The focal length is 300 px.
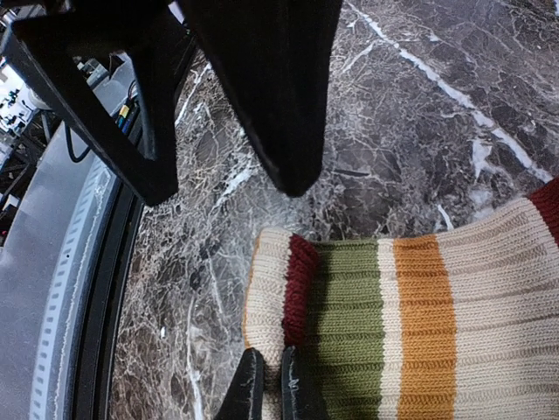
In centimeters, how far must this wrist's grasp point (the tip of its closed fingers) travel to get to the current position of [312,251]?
4.2

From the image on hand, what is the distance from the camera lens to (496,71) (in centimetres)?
11.4

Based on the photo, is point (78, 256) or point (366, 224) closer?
point (366, 224)

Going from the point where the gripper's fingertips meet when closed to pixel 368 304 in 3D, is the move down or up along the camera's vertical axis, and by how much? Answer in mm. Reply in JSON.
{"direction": "up", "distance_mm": 21}

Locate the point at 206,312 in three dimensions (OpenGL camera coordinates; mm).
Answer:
(-30, -47, -131)

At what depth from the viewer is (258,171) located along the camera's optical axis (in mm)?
161

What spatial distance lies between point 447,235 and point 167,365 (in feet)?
0.44

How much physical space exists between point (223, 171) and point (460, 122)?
0.431 ft

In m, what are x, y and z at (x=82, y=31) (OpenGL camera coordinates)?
(-0.058, 0.055, -0.068)

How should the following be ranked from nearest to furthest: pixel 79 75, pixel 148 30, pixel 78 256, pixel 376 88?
pixel 79 75
pixel 148 30
pixel 376 88
pixel 78 256

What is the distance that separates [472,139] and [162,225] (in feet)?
0.58

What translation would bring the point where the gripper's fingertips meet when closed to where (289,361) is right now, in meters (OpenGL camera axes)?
(0.005, 0.007, 0.012)

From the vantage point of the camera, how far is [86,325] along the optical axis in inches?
6.77

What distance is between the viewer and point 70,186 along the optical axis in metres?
0.31

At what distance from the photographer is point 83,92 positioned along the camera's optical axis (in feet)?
0.23

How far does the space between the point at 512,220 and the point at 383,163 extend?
0.06 meters

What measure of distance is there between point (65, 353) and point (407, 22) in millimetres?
339

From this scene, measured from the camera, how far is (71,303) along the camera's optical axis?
0.19 m

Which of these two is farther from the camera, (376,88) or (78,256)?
(78,256)

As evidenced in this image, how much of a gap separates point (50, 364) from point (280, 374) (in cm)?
20.9

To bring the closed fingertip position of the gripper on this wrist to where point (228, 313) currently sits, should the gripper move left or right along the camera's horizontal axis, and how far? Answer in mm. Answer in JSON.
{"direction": "left", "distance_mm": 19}

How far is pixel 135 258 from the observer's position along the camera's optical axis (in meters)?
0.18

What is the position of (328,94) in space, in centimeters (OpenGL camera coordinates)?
(3.4, 6.8, -16.5)

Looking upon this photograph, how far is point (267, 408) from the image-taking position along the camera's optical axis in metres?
0.08

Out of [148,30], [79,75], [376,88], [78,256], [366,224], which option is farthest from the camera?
[78,256]

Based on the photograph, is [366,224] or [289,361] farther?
[366,224]

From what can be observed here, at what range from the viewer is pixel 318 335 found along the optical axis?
3.71 inches
